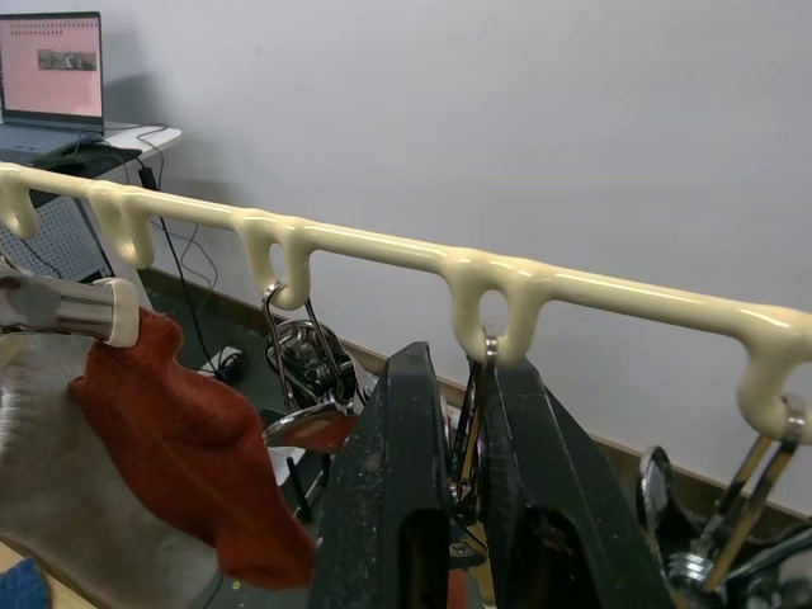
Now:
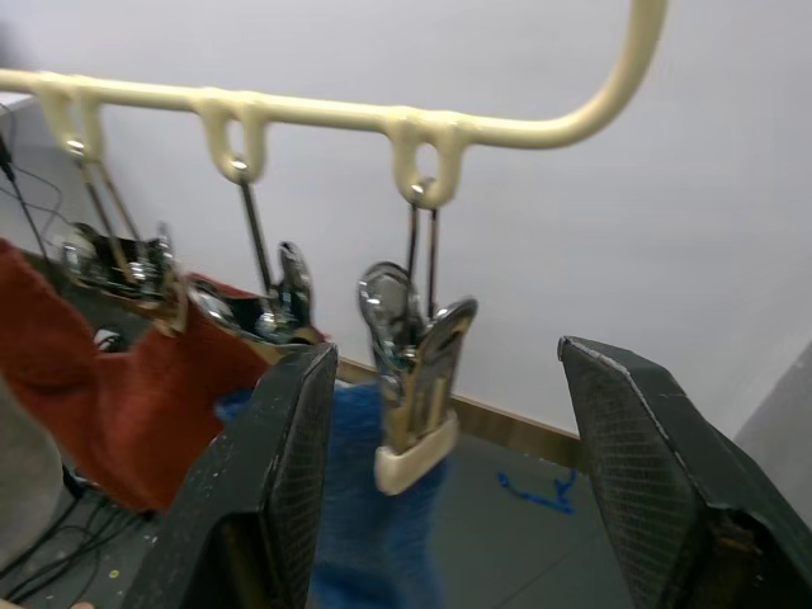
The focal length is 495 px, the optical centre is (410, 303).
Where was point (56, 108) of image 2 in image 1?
moved
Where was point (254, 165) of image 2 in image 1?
moved
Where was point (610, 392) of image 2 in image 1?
on the gripper
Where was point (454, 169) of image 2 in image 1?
moved
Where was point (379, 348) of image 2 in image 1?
moved
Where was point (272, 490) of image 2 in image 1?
on the gripper
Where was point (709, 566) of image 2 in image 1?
on the gripper
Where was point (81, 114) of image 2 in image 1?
moved
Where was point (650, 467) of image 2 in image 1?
on the gripper
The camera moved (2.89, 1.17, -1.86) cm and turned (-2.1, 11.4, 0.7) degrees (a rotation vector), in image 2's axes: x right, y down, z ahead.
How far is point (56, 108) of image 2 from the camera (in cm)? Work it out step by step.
Same point in image 1: it moved, so can't triangulate
Estimated depth ~ 17.9 cm
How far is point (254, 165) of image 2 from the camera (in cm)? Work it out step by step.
Same point in image 1: it moved, so can't triangulate
Estimated depth ~ 17.4 cm
